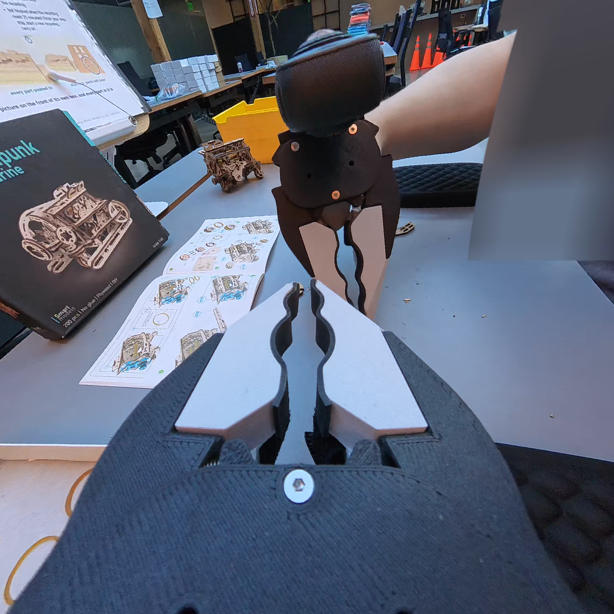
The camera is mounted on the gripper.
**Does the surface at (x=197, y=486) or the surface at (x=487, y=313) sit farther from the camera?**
the surface at (x=487, y=313)

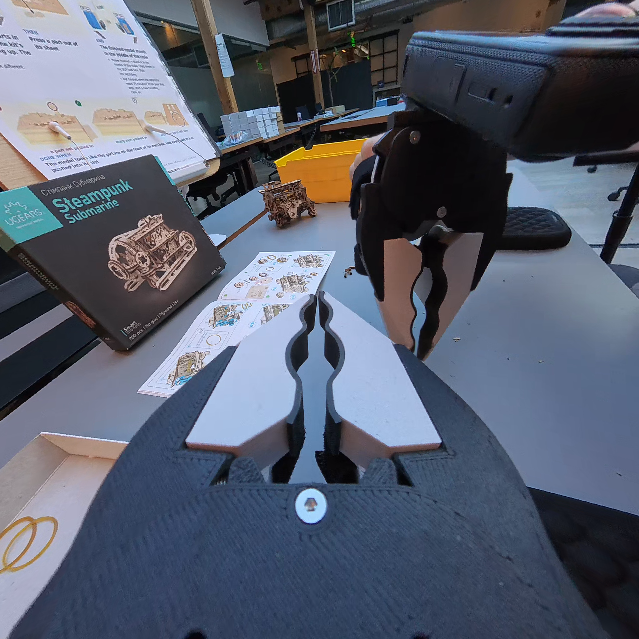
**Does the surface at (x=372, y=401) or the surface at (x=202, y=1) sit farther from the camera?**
the surface at (x=202, y=1)

